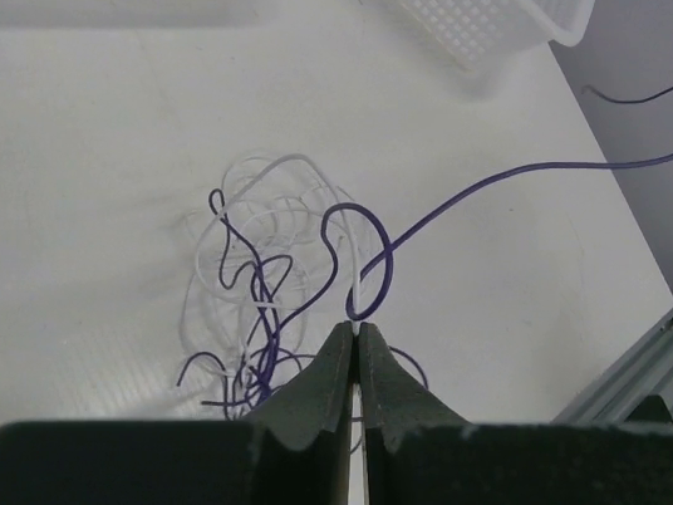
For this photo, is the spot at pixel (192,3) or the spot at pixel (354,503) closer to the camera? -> The spot at pixel (354,503)
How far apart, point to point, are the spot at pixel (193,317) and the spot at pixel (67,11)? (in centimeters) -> About 20.5 cm
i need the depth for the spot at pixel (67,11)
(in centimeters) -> About 31.6 cm
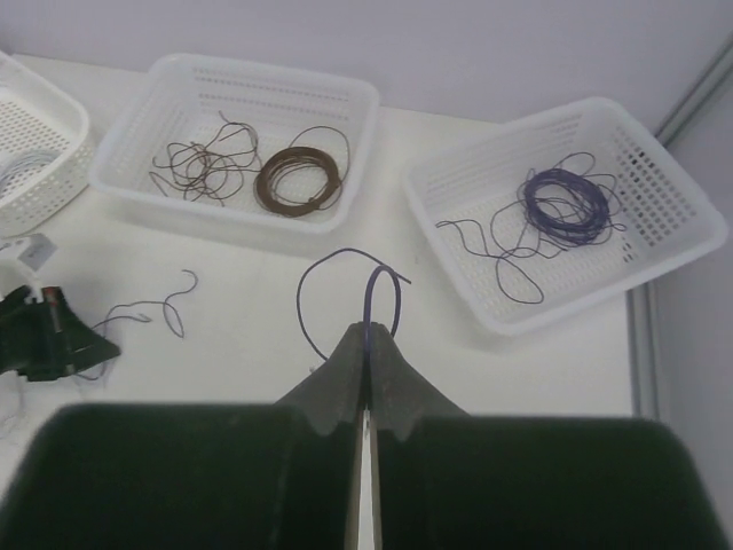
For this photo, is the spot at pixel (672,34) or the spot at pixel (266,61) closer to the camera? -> The spot at pixel (672,34)
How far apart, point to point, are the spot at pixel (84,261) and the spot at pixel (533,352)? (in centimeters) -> About 63.3 cm
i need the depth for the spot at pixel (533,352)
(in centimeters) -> About 57.7 cm
